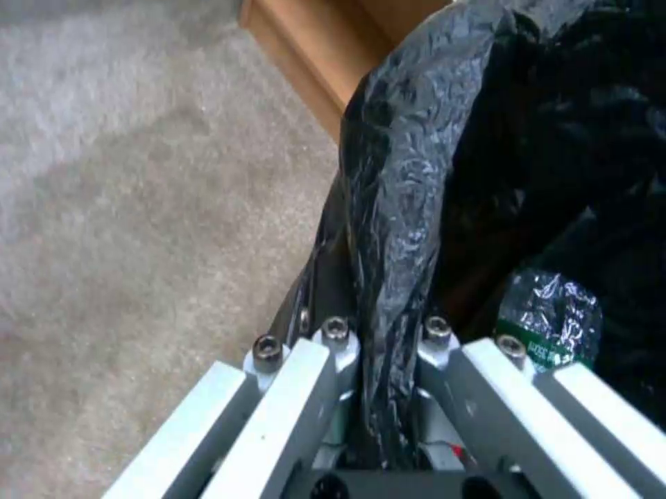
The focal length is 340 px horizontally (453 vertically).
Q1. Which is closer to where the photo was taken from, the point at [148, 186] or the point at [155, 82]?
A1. The point at [148, 186].

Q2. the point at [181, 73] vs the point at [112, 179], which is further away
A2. The point at [181, 73].

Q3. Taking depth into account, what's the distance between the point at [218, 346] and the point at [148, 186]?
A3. 17.7 centimeters.

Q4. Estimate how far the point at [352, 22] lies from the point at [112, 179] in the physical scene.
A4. 55.5 centimeters.

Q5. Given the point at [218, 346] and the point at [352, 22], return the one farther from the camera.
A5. The point at [352, 22].

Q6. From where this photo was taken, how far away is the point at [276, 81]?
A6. 63.4 centimeters.

